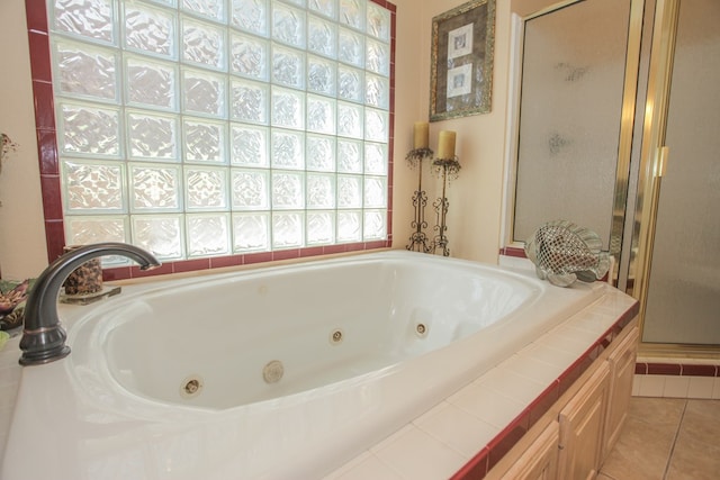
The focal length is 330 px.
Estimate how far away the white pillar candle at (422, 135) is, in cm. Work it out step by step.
Endpoints: (420, 121), (420, 149)
Actual size ≈ 16.5 cm
Apparent size = 149 - 121 = 28 px
Depth = focal length * actual size / apparent size = 330 * 16.5 / 28 = 194.5 cm
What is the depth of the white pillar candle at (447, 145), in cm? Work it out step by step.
Endpoints: (447, 130), (445, 160)
Actual size ≈ 16.3 cm
Apparent size = sqrt((447 - 445)^2 + (160 - 130)^2) = 30 px
Depth = focal length * actual size / apparent size = 330 * 16.3 / 30 = 179.3 cm
